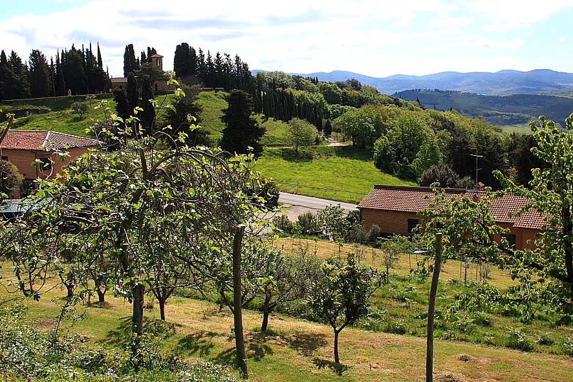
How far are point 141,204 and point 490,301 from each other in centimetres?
720

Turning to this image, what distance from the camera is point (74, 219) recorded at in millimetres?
7505

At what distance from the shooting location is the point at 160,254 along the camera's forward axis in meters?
6.95

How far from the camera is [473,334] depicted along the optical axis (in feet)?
48.9

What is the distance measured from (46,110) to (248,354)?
243ft

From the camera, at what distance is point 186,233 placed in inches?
293

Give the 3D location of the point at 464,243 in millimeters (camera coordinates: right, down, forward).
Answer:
(3800, 1121, 10093)

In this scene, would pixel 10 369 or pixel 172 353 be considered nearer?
pixel 10 369

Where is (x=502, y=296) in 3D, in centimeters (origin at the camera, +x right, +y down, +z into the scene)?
(446, 217, 972)

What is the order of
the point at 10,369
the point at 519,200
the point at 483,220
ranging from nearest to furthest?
1. the point at 10,369
2. the point at 483,220
3. the point at 519,200

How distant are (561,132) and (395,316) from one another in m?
9.20

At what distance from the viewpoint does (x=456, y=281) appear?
70.5ft

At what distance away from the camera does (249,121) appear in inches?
2216

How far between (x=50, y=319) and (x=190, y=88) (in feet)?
227

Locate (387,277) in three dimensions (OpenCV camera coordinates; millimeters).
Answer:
(4147, 3571, 19528)

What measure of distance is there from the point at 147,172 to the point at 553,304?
7.98 m

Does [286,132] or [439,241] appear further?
[286,132]

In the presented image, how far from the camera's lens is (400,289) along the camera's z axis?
64.7 ft

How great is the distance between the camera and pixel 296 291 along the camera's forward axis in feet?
49.6

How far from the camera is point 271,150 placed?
70.1m

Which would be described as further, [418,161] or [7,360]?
[418,161]

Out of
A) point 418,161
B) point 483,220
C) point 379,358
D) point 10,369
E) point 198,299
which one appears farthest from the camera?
point 418,161

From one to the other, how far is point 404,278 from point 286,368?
461 inches
